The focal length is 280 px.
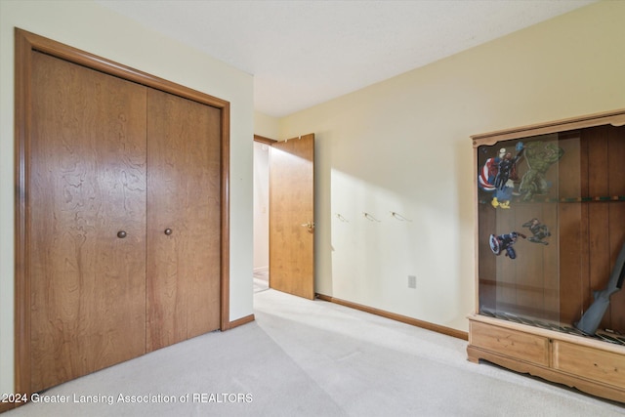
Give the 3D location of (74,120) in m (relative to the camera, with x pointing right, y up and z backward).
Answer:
(-1.54, 0.57, -1.79)

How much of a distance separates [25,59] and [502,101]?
10.5 ft

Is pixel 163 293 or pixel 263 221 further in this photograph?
pixel 263 221

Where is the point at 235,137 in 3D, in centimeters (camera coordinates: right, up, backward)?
(-74, 68, -265)

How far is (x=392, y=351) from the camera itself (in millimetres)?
2158

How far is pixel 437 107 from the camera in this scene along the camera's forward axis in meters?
2.52

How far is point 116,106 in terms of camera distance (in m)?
1.96

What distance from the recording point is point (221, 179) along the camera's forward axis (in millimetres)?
2568

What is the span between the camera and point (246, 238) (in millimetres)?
2725

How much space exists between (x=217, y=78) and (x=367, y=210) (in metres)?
1.97

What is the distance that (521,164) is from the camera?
78.2 inches

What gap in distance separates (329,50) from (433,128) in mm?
1161

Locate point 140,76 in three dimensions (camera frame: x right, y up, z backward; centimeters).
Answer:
(-127, 97, -203)

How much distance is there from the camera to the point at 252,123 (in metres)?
2.78

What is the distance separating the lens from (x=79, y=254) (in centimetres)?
180

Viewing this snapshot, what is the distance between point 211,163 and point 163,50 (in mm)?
937

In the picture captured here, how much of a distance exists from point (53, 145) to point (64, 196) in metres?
0.32

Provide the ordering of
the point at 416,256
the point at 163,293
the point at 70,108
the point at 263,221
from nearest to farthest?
the point at 70,108, the point at 163,293, the point at 416,256, the point at 263,221

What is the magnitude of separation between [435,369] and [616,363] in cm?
95

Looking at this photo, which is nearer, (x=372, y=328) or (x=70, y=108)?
(x=70, y=108)

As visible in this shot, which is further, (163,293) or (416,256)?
(416,256)

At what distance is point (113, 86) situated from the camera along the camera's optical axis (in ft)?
6.40

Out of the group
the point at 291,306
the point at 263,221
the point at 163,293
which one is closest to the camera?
the point at 163,293
